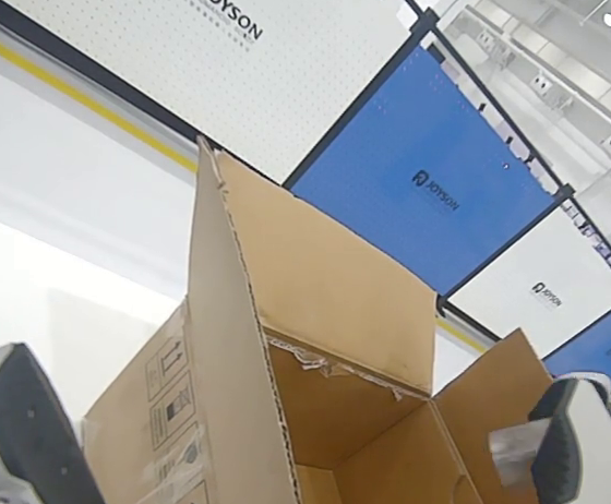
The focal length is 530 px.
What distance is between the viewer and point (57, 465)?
0.095 m

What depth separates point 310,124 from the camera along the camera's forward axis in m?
2.661

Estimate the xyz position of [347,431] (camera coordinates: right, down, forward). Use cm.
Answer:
(4.5, 18.6, 52.3)

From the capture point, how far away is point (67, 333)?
18.71 inches

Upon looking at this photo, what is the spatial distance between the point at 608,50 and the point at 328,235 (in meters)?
7.611

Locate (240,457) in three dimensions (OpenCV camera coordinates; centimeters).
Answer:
(-2.7, 8.6, 20.8)

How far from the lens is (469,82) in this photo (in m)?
2.685

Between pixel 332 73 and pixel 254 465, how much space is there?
8.215 feet

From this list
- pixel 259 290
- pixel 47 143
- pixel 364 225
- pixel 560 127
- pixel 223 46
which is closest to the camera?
pixel 259 290

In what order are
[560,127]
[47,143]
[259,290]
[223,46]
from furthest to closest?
[560,127]
[223,46]
[47,143]
[259,290]

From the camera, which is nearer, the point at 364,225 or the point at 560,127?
the point at 364,225

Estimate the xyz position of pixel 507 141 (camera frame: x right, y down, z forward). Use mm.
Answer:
(1068, -576, 2907)

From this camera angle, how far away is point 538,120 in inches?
248.40

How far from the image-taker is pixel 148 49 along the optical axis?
2347 mm

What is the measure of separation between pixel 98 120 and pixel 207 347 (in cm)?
222.8

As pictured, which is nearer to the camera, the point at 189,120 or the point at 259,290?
the point at 259,290

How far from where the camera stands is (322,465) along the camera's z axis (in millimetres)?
558

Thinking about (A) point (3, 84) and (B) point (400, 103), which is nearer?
(A) point (3, 84)

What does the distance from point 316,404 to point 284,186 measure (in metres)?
2.412

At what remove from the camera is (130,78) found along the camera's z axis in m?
2.389

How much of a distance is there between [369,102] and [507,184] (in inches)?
39.09

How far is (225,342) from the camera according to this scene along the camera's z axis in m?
0.240

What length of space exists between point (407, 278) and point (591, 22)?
25.154ft
